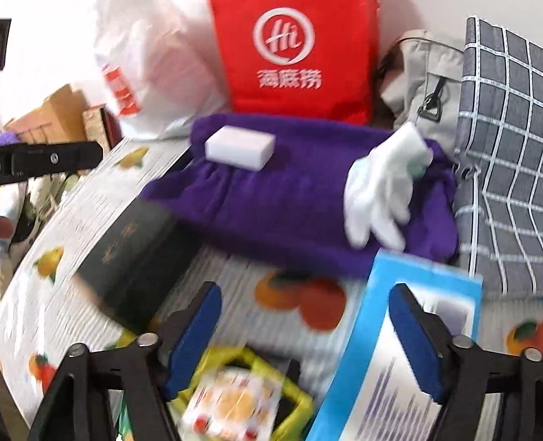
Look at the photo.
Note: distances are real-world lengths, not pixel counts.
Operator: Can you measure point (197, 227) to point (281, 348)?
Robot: About 14.1 cm.
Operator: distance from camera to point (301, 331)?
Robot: About 21.4 cm.
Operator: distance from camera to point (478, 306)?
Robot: About 13.9 cm.
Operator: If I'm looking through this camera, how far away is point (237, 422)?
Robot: About 13.4 cm.
